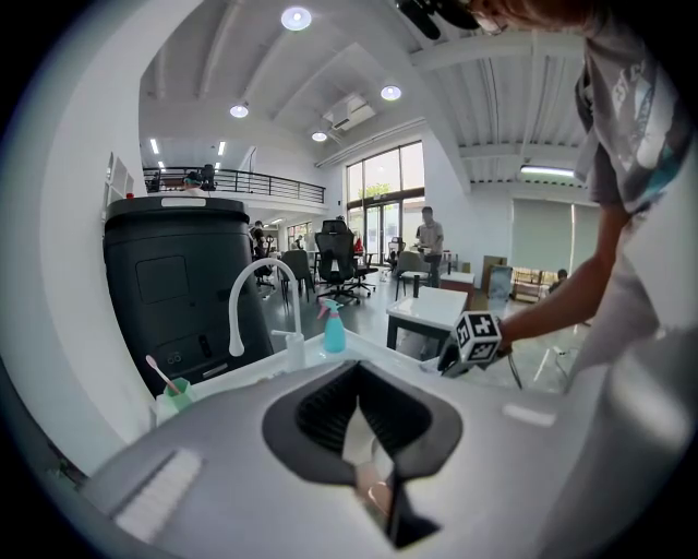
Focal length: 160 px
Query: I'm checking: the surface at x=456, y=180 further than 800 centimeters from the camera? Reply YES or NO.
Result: NO.
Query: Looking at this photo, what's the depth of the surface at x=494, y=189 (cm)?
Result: 308.9
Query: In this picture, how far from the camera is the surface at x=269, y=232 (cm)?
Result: 573.8
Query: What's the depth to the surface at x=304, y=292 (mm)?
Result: 2892
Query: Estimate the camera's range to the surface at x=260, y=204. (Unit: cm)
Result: 479.2
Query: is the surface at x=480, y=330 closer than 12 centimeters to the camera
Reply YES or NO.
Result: NO.
